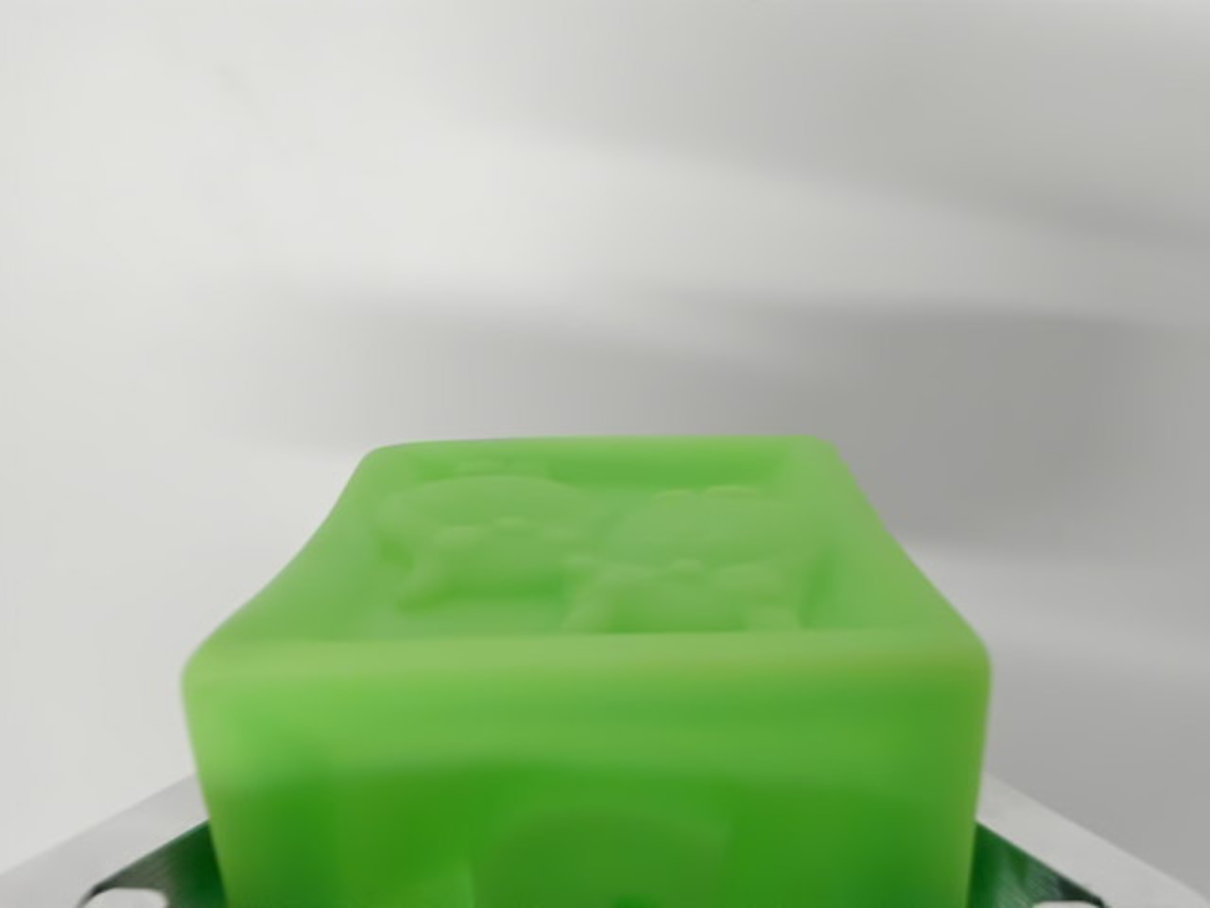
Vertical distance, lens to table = 23 centimetres.
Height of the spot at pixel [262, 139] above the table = 0 centimetres.
